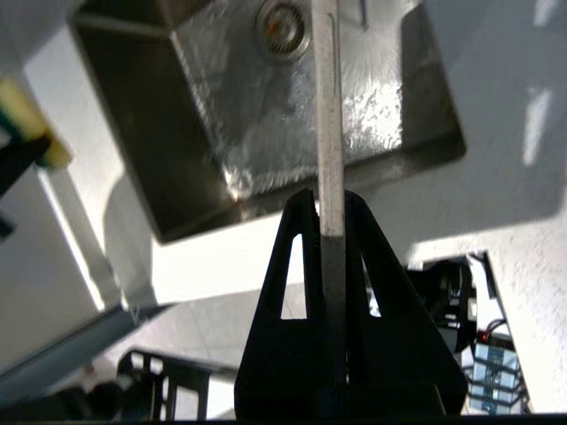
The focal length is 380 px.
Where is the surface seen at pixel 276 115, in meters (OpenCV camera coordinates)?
(-0.013, -0.177, 0.694)

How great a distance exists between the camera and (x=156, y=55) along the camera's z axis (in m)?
0.721

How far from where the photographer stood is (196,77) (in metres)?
0.770

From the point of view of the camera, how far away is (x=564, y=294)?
0.381 metres

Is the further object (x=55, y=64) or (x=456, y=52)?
(x=55, y=64)

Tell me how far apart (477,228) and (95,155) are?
0.614m

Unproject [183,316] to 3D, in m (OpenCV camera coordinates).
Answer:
(-0.569, 0.595, 2.175)

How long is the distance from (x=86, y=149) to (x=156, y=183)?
142 millimetres

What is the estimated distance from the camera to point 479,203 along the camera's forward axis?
15.68 inches

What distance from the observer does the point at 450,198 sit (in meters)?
0.412

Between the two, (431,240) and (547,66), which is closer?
(547,66)

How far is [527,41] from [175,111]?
589 mm

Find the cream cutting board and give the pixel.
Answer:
(328, 88)

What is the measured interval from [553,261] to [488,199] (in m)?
0.089

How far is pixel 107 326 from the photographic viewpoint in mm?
779

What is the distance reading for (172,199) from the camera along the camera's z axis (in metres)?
0.694

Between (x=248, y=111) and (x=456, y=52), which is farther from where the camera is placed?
(x=248, y=111)

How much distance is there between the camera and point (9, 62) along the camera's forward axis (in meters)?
0.721
